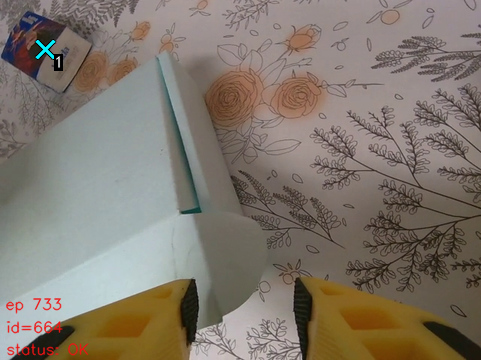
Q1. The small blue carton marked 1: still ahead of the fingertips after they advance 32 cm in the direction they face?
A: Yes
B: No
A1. B

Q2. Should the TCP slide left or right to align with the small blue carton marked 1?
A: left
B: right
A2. A

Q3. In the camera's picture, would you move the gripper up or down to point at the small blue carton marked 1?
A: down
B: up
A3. B

